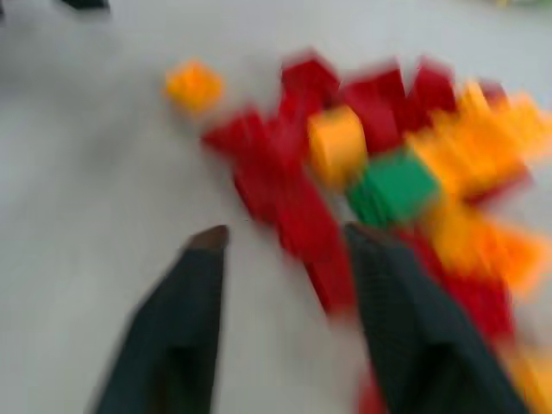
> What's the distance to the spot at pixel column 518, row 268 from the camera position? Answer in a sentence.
Seen from the camera, the spot at pixel column 518, row 268 lies at a depth of 161 mm.
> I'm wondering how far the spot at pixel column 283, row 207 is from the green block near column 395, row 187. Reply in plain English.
Straight-line distance, the green block near column 395, row 187 to the spot at pixel column 283, row 207: 56 mm.
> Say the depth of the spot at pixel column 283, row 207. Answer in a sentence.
The spot at pixel column 283, row 207 has a depth from the camera of 177 mm.
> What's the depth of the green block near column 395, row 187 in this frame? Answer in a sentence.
The camera is separated from the green block near column 395, row 187 by 166 mm.
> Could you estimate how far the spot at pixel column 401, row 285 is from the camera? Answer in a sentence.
The depth of the spot at pixel column 401, row 285 is 67 mm.
